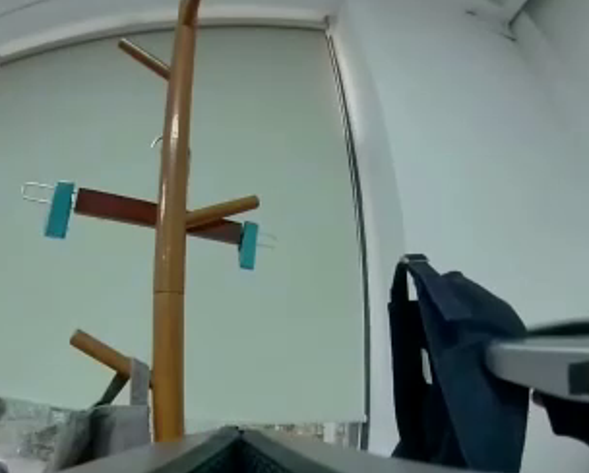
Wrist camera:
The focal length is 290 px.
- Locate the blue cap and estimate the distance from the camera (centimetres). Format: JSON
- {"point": null, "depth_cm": null}
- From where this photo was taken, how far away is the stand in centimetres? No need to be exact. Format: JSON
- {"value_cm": 28}
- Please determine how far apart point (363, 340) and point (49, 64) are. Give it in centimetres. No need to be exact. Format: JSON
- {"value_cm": 181}
